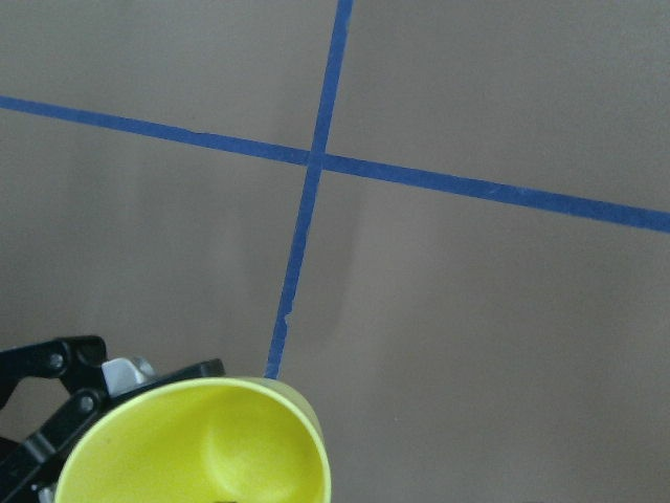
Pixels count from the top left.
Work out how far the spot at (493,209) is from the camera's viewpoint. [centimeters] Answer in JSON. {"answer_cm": 27.0}
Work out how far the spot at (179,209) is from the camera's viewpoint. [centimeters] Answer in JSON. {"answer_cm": 34.3}
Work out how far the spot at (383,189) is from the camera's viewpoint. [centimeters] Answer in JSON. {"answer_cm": 29.1}
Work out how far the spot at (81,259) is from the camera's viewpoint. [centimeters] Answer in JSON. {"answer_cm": 37.7}
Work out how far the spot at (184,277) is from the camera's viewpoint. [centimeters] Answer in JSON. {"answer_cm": 34.3}
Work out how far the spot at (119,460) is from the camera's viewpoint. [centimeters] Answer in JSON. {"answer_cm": 16.1}
